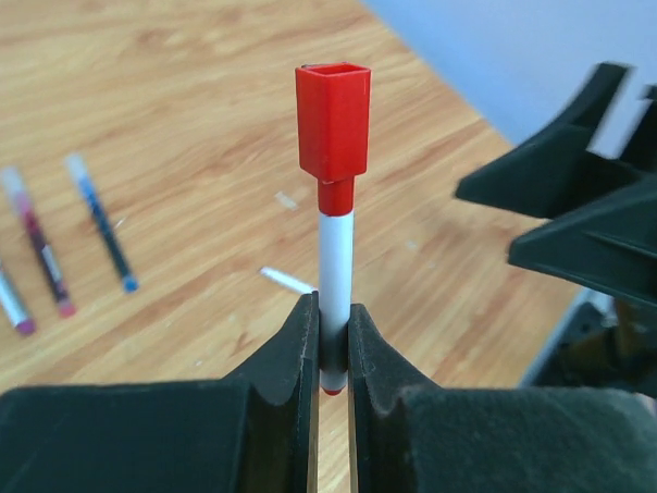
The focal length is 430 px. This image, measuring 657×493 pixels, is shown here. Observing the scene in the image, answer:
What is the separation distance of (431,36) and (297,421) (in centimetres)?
74.9

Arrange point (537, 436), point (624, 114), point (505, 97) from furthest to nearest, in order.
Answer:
point (505, 97)
point (624, 114)
point (537, 436)

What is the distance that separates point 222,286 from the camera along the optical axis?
0.37m

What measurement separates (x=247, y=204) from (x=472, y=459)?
16.07 inches

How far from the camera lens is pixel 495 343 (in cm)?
43.8

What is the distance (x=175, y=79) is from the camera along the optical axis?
1.562 ft

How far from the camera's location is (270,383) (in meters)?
0.08

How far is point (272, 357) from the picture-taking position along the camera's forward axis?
9.3cm

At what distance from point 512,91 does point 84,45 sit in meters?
0.58

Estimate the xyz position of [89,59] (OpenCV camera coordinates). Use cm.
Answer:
(-25.1, -19.6, 45.1)

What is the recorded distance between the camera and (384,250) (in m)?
0.45

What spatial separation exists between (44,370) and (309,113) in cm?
30.8

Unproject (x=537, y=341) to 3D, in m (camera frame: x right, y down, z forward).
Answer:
(0.231, 0.104, 0.459)

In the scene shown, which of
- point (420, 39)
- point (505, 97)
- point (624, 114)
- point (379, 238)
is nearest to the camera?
point (379, 238)

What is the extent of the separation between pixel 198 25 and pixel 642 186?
0.53 metres

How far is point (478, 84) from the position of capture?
0.68m

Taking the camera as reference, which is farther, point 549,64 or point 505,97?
point 505,97

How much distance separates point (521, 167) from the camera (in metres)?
0.26

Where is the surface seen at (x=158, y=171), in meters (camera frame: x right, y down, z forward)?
(-0.163, -0.072, 0.409)

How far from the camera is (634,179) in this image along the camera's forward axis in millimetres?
229

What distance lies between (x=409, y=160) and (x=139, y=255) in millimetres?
338

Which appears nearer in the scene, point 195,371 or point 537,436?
point 537,436

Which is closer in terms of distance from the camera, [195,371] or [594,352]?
[195,371]
